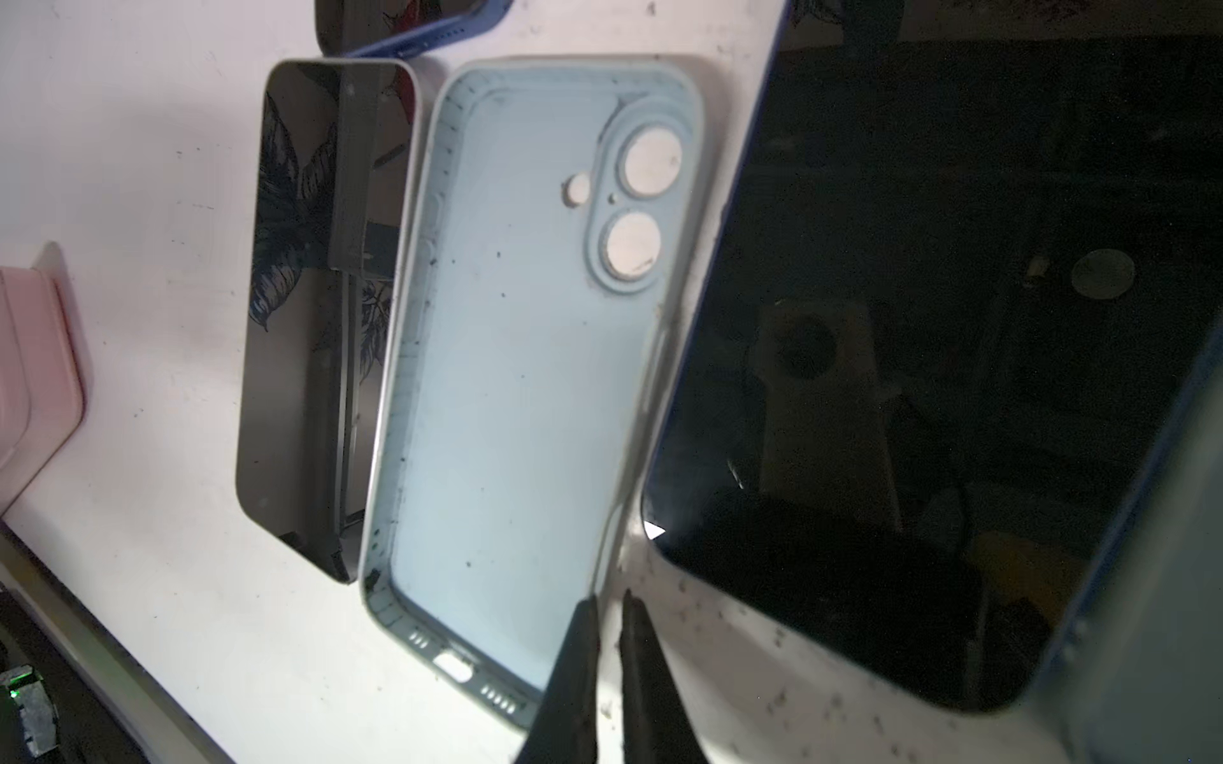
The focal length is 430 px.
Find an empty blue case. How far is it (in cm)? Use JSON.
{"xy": [529, 363], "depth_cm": 11.1}
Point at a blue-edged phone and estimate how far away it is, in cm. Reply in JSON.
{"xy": [927, 332], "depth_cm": 7.4}
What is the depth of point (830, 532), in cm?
8.2
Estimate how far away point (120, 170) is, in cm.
20.1
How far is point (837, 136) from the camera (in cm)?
7.7
